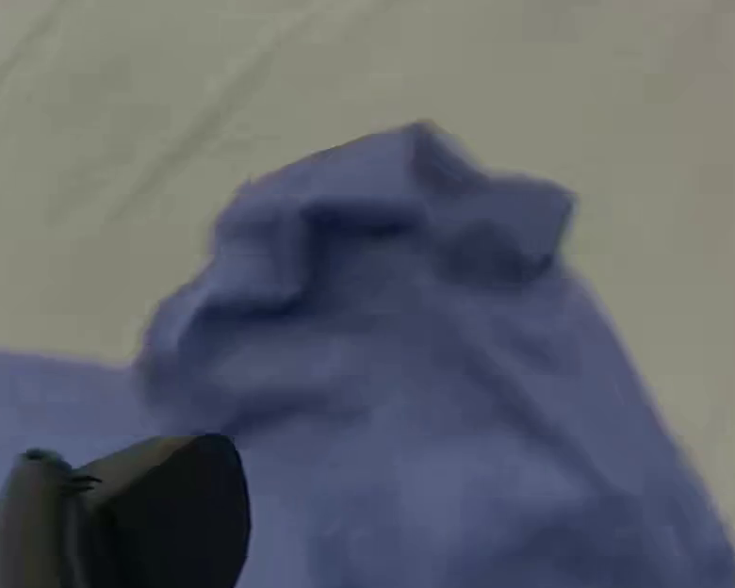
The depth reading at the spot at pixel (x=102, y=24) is fourteen inches.
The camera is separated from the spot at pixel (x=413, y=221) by eight inches.
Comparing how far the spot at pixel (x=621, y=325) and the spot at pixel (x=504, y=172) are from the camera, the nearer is the spot at pixel (x=621, y=325).
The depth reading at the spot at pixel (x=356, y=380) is eight inches.
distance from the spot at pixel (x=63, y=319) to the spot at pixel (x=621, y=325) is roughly ten inches
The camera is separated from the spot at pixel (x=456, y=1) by ten inches.
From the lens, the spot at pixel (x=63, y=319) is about ten inches away.
